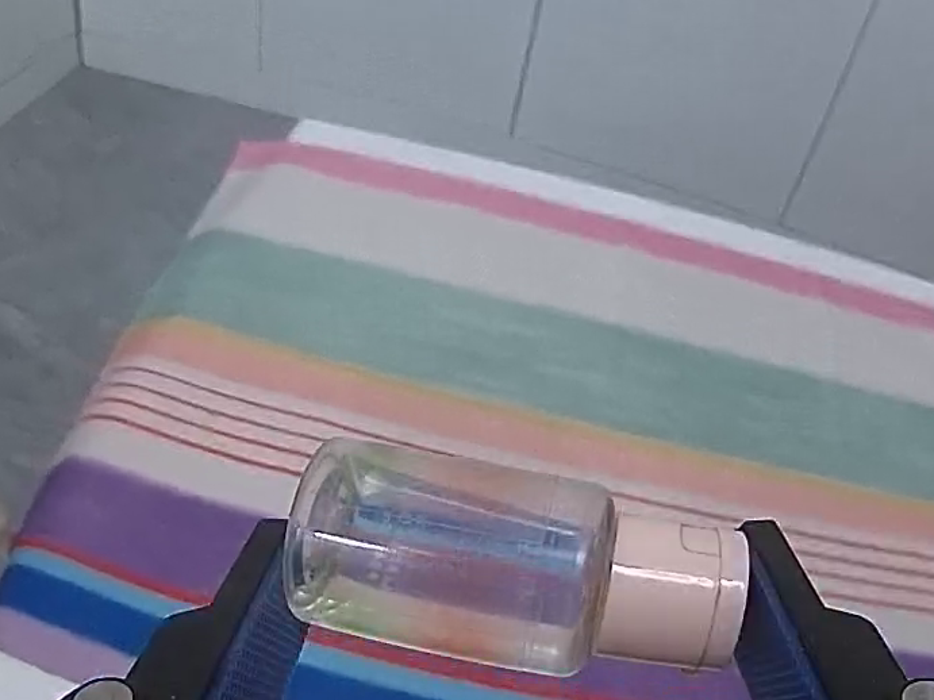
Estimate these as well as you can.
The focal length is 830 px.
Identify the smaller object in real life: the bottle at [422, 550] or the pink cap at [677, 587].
The pink cap.
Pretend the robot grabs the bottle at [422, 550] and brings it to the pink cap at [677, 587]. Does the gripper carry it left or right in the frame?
Right.
